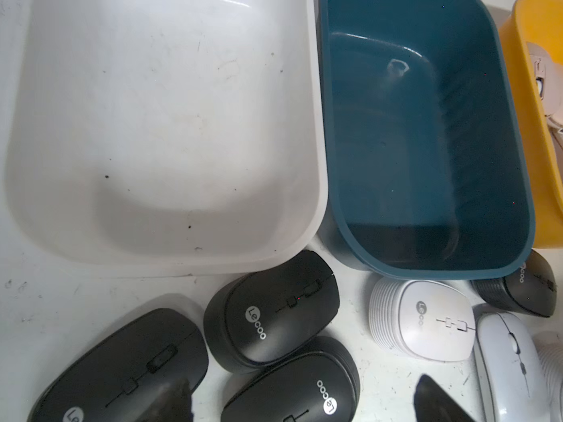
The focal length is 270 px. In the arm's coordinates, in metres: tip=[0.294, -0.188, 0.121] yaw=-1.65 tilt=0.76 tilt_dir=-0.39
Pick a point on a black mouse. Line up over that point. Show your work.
Black mouse: pixel (289, 416)
Where the gripper would land: (265, 352)
Error right in the picture ≈ 0.016 m
Error up in the picture ≈ -0.035 m
Picture right, in the arm's axes = (cos(yaw), sin(yaw)) = (cos(-1.65), sin(-1.65)) = (-0.079, -0.997)
Picture up, in the arm's axes = (-sin(yaw), cos(yaw)) = (0.997, -0.079)
Move = error right × picture right + error up × picture up = 0.016 × (-0.079, -0.997) + (-0.035) × (0.997, -0.079) = (-0.036, -0.013) m
New position = tip + move = (0.294, -0.188) + (-0.036, -0.013) = (0.258, -0.201) m
Distance to move = √((-0.036)² + (-0.013)²) = 0.038 m
Already lined up (within 0.02 m)? 0.038 ≥ 0.02, so no
